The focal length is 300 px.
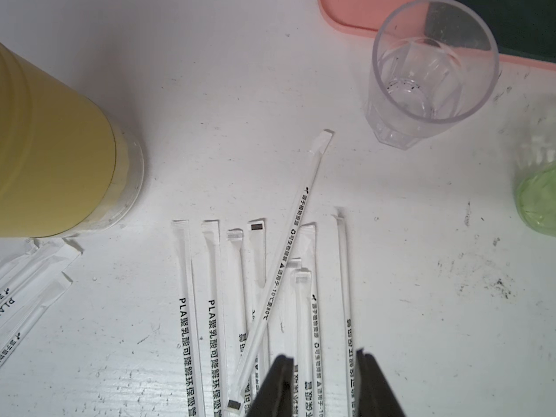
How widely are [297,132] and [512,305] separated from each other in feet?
0.80

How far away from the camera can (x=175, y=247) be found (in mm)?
286

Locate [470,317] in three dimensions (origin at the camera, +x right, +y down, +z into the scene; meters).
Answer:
(0.170, 0.090, 0.243)

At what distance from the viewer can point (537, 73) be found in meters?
0.25

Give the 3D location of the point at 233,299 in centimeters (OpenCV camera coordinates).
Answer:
(-3.7, 7.5, 27.3)

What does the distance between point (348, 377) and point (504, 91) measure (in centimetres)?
28.7

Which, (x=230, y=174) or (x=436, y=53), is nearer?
(x=436, y=53)

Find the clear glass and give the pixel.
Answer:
[432,71]

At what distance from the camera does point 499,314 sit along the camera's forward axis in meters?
0.24

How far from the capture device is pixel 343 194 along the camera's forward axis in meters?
0.27

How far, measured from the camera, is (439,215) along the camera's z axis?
254 millimetres

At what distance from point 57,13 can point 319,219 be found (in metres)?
0.32

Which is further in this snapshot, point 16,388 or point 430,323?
point 16,388

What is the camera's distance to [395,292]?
0.833 ft

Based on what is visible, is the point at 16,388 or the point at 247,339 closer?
the point at 247,339

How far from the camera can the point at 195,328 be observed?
27.5 cm

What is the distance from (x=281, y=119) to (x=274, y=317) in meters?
0.17

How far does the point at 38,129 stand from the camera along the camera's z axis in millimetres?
186
